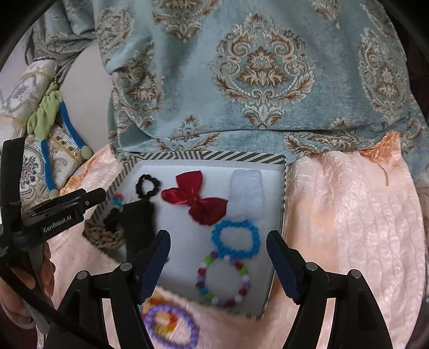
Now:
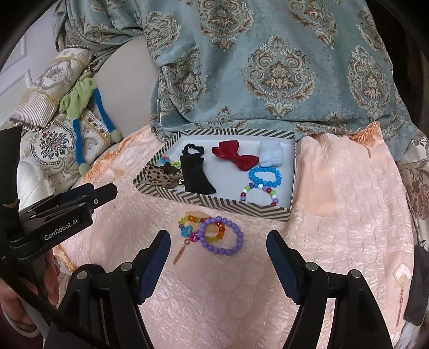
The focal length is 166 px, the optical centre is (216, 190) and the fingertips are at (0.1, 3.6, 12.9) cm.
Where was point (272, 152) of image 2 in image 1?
[249, 191]
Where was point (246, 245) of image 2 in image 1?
[201, 344]
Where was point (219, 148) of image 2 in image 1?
[174, 187]
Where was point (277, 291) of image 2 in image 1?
out of view
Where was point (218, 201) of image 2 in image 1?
[168, 283]
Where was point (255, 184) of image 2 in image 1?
[220, 253]
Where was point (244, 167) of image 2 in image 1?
[207, 221]
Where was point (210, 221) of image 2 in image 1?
[159, 308]
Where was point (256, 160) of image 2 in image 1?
[224, 206]
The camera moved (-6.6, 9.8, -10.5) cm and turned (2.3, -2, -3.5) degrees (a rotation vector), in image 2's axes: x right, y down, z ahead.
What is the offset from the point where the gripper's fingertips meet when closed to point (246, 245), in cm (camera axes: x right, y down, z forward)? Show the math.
In image 1: (201, 344)
Lens distortion: too large to triangulate
Estimated depth ≈ 22.4 cm
Right of the camera ≈ 4.3 cm
Down from the camera ≈ 7.9 cm
Offset = (right, down, depth) - fingertips = (4.3, 7.9, 22.4) - (0.1, 3.6, 12.9) = (4.2, 4.3, 9.5) cm
If I closed now, would that point be between the fingertips? no
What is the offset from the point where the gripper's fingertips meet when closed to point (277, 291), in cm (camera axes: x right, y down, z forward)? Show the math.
In image 1: out of view, so can't triangulate
Estimated depth ≈ 15.8 cm
Right of the camera ≈ 7.2 cm
Down from the camera ≈ 11.7 cm
Offset = (right, down, depth) - fingertips = (7.2, 11.7, 15.8) - (0.1, 3.6, 12.9) = (7.1, 8.1, 2.9) cm
If I closed now, would that point be between the fingertips? no
